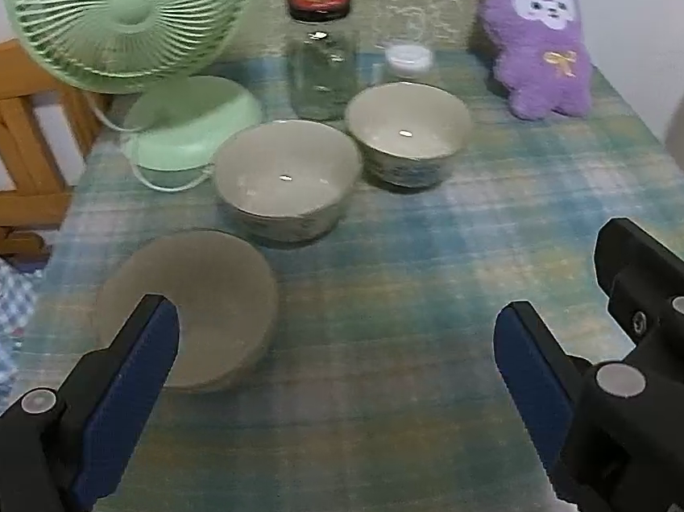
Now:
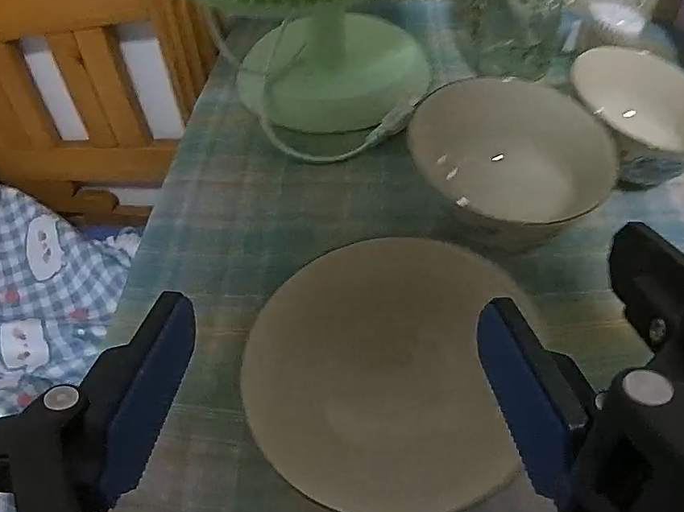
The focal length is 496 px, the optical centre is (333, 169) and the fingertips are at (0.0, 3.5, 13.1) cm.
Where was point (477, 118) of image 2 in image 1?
[266, 151]
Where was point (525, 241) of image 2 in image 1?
[292, 231]
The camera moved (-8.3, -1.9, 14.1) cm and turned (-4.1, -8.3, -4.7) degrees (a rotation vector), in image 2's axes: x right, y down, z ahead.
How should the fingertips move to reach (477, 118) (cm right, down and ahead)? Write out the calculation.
Match in image 1: (266, 151)
Lens distortion: small
With the camera's turn undone = (266, 151) rotated by (4.1, 8.3, 4.7) degrees = (341, 113)
Shift in x = 341 - 477 = -136 px
Pixels from centre = 341 - 333 = 8 px
Depth = (focal length * move right - pixels from centre * move ahead) / shift = (496 * (-8.3) - 8 * 14.1) / (-136) = (-4116.8 - 112.8) / (-136) = -4229.6 / (-136) = 31.1 cm
Right of the camera: about 9.3 cm
Down from the camera: about -3.3 cm
From the fingertips = (right, down, depth) - fingertips = (9.3, -3.3, 31.1) - (0.0, 3.5, 13.1) = (9.3, -6.8, 18.0) cm
Between the fingers? no
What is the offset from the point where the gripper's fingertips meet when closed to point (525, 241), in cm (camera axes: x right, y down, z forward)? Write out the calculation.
Match in image 1: (292, 231)
Lens distortion: too large to triangulate
Depth: about 24.7 cm
Right of the camera: about 10.1 cm
Down from the camera: about 3.8 cm
From the fingertips = (right, down, depth) - fingertips = (10.1, 3.8, 24.7) - (0.0, 3.5, 13.1) = (10.1, 0.3, 11.6) cm
Between the fingers? no
